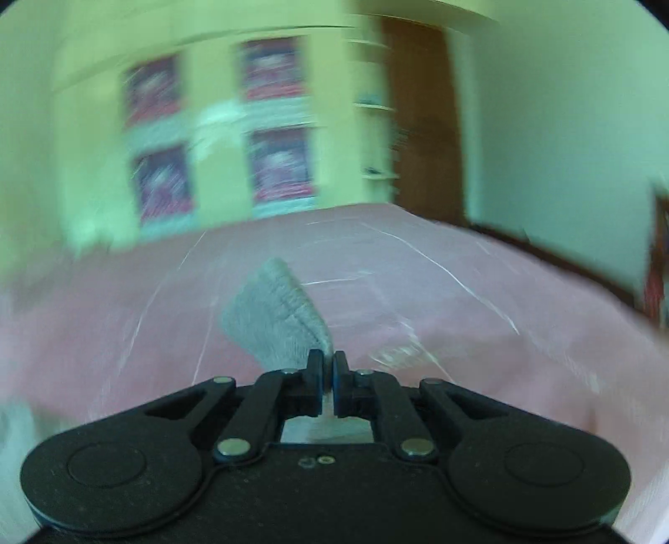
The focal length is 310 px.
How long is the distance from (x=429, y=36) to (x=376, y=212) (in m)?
2.242

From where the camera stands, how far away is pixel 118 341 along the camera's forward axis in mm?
470

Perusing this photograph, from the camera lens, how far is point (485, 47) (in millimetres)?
1841

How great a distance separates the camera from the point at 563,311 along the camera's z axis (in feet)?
1.254

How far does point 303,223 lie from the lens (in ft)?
3.654

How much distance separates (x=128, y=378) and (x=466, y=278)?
1.930 ft

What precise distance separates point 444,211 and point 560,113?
1430mm

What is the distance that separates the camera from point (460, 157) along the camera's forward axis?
2531mm

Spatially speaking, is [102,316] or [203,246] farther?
[203,246]

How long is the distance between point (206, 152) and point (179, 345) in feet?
5.102

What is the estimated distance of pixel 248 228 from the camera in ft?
3.873

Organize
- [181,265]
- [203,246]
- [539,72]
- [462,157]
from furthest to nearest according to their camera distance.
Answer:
[462,157] > [539,72] > [203,246] > [181,265]

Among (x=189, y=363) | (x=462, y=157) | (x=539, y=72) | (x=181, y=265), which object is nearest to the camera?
(x=189, y=363)

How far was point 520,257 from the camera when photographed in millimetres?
591

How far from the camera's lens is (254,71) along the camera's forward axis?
1.521 meters

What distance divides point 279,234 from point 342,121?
1.187 m

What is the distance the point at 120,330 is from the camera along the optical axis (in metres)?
0.500

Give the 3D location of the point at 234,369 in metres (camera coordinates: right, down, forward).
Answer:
(-0.123, 0.110, 0.387)

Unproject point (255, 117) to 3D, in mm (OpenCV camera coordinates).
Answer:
(-430, -999, 1638)

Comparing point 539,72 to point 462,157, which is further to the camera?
point 462,157

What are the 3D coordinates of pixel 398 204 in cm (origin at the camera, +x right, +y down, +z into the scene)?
(58.8, -67.4, 249.9)

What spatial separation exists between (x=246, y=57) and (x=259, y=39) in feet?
0.485

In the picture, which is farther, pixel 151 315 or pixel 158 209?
pixel 158 209
